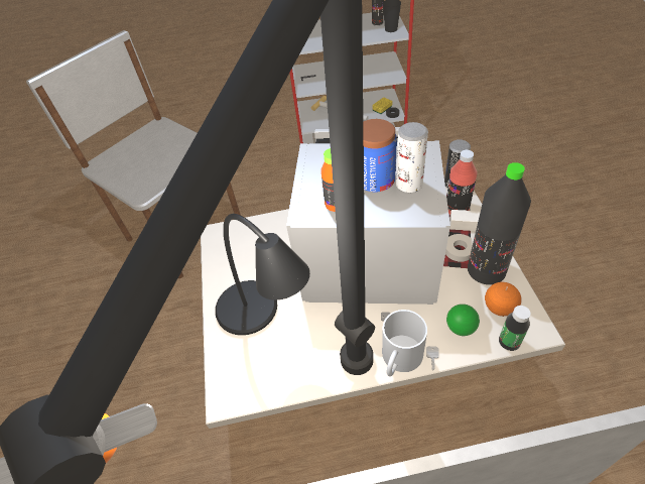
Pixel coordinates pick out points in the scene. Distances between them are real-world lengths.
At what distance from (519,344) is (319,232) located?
0.47 m

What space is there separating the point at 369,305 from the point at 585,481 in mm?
576

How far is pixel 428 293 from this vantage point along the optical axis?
1.04 metres

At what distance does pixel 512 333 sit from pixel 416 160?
389 millimetres

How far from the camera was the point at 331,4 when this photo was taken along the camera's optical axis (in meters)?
0.43

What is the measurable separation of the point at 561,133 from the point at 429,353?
2.02m

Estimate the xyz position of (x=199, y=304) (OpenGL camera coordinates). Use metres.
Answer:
(-0.521, -0.262, -2.009)

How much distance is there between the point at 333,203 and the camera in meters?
0.91

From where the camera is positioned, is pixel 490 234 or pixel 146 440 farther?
pixel 146 440

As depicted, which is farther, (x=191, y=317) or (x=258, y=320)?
(x=191, y=317)

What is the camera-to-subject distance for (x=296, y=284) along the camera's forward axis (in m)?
0.80

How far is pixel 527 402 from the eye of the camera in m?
1.62

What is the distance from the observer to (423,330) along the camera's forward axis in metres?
0.94

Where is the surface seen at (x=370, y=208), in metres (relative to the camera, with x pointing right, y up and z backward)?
(0.093, 0.065, -0.920)

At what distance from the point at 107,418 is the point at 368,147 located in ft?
1.99

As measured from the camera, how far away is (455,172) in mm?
1142

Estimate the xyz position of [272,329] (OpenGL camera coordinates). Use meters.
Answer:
(-0.111, -0.195, -1.062)

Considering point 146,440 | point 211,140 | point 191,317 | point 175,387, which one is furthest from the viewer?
point 191,317

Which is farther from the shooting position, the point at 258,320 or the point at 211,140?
the point at 258,320

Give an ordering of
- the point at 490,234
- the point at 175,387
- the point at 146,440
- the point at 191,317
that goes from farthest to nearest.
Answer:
the point at 191,317
the point at 175,387
the point at 146,440
the point at 490,234

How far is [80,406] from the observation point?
32.5 centimetres

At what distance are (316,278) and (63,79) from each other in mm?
1340

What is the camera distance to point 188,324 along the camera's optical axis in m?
1.95
